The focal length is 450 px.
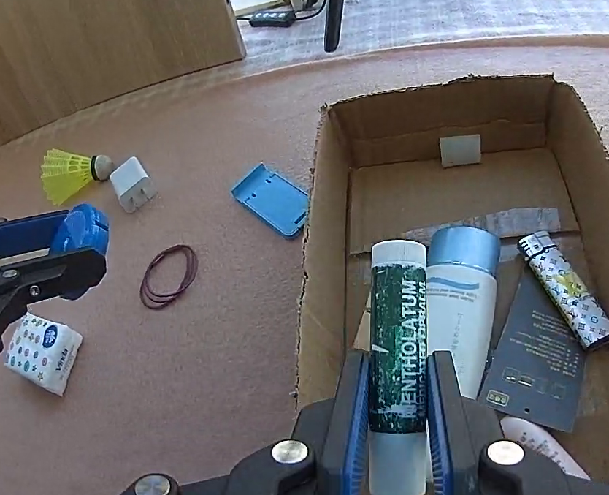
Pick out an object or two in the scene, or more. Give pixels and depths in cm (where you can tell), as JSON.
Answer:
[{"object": "patterned lighter", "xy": [570, 302], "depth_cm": 21.4}, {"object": "cardboard box", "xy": [322, 254], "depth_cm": 25.3}, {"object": "dark card", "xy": [541, 357], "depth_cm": 20.7}, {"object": "tissue pack", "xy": [44, 353], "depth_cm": 31.3}, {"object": "dark rubber band", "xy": [169, 276]}]

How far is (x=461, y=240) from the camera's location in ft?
0.811

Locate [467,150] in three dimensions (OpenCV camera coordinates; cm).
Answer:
(11.3, -6.9, 29.8)

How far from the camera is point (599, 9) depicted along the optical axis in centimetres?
38.8

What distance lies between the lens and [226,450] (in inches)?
10.08

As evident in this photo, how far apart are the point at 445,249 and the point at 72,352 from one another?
11.75 inches

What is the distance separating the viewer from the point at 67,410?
0.313 m

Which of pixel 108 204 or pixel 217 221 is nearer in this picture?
pixel 217 221

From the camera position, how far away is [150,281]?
0.354 meters

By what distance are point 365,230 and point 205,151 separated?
0.656 ft

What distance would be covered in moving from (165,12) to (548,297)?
508 mm

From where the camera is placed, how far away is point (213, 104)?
46.7 cm

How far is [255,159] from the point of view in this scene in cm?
39.1

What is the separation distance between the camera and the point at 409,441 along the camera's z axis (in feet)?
0.342

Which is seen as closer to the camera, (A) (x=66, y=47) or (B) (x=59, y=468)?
(B) (x=59, y=468)

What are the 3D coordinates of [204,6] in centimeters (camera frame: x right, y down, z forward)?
(-13.0, -27.7, 46.7)

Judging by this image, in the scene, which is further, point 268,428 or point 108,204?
point 108,204

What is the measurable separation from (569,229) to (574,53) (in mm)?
223
